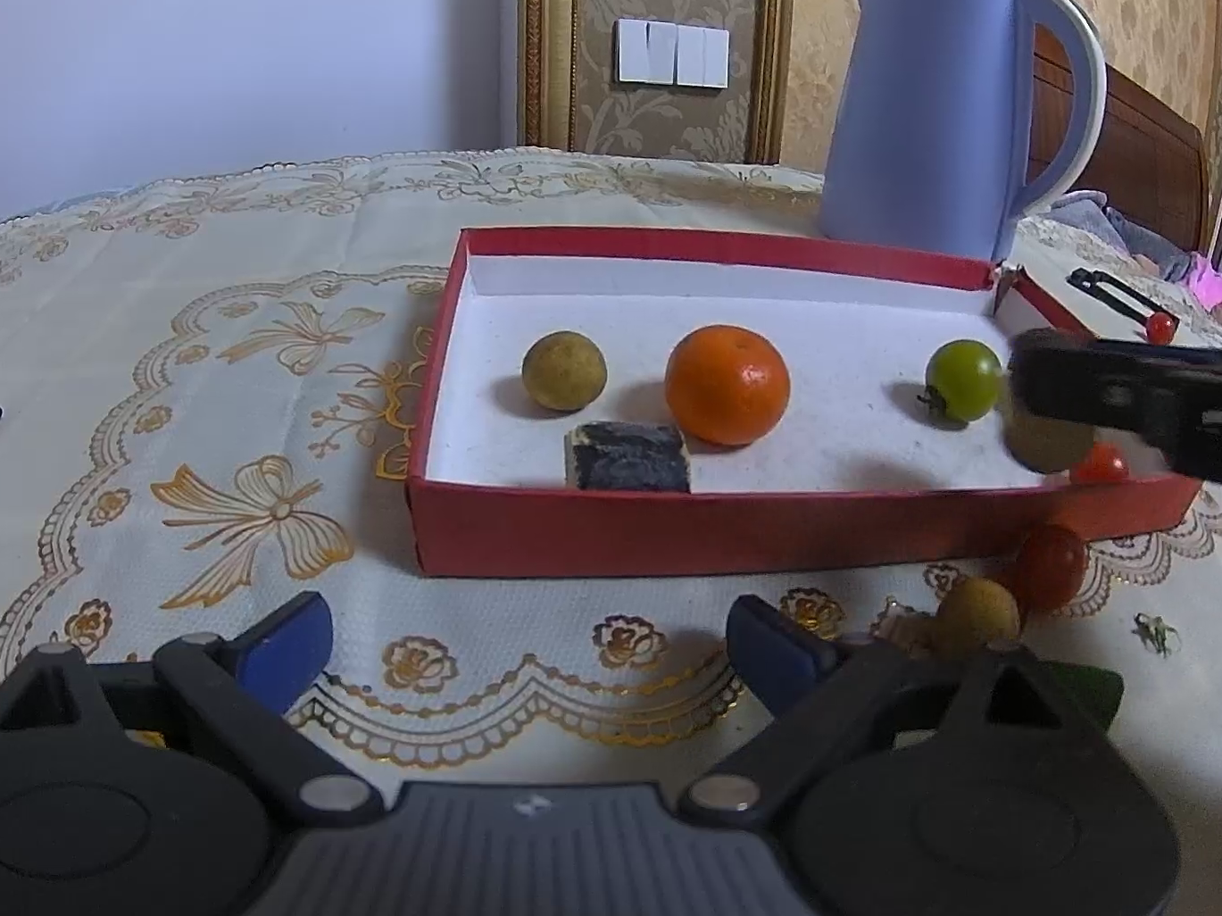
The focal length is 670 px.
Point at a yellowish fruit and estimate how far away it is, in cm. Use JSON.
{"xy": [562, 370], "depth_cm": 22.1}
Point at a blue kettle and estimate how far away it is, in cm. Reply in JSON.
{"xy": [925, 169], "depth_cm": 34.3}
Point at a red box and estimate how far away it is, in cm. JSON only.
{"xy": [498, 454], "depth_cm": 21.6}
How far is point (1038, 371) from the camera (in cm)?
12.4
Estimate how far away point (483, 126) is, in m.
0.849
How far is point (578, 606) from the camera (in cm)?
16.7
